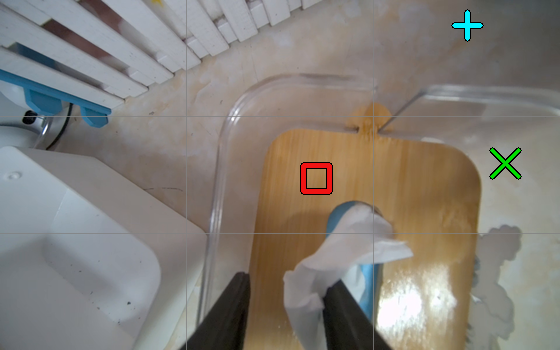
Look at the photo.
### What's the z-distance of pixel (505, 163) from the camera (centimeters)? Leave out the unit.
14.5

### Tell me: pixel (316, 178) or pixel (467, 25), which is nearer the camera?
pixel (316, 178)

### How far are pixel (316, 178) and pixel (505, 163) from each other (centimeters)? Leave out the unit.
15.2

